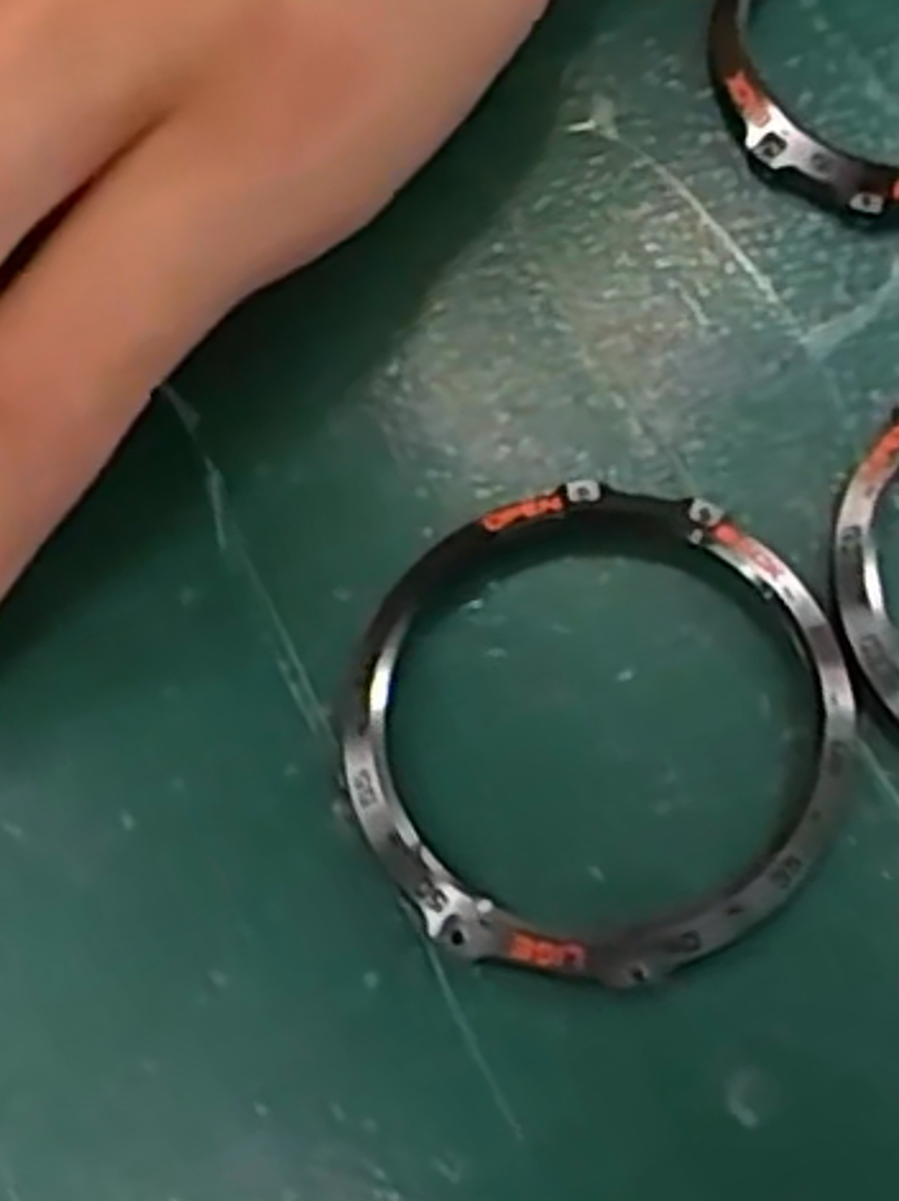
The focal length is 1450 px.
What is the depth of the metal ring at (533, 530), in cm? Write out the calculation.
Opposite edges: (335, 733), (857, 733)
Actual size ≈ 4.8 cm
Size in pixels = 857 - 335 = 522 px
Distance from the camera = focal length · actual size / size in pixels = 1450 · 4.8 / 522 = 13.3 cm
